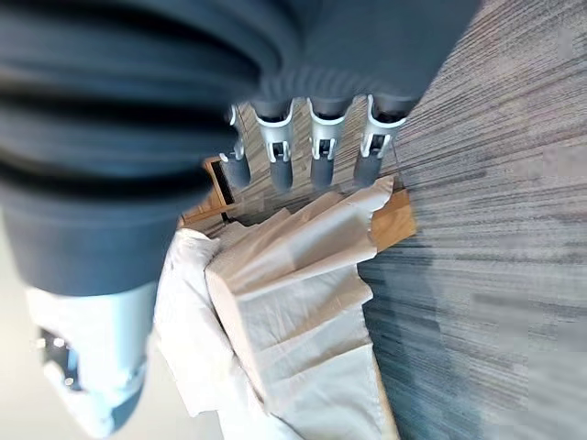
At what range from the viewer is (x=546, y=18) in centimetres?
42.8

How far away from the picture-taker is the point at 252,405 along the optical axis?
663mm

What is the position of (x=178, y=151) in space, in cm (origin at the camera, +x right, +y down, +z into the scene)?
(-2.4, -1.9, 6.8)

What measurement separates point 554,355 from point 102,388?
799mm

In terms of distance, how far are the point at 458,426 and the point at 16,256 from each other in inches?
45.75

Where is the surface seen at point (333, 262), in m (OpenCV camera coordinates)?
(0.119, 0.063, 0.639)

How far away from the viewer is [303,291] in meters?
0.65

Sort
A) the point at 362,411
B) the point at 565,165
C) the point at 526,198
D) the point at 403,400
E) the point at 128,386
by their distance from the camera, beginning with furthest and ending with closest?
the point at 403,400 > the point at 362,411 > the point at 526,198 > the point at 565,165 > the point at 128,386

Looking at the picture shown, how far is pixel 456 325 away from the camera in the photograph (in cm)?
76.3

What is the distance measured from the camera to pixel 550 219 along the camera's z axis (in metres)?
0.52

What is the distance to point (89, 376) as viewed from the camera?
15.6cm

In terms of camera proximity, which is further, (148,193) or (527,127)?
(527,127)

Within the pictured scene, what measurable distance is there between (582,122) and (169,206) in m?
0.64

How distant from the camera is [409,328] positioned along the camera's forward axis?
2.990 ft

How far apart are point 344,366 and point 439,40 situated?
0.72 metres

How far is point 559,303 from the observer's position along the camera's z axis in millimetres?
549

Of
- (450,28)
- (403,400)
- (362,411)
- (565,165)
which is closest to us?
(450,28)

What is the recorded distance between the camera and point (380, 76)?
0.07m

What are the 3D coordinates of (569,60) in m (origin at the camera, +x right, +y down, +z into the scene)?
(0.435, -0.262, 0.424)

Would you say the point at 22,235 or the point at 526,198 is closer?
the point at 22,235

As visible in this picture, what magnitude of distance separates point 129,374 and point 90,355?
0.03 m

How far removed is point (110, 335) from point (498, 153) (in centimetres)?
67.7

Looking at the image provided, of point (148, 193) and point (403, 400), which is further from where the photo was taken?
point (403, 400)
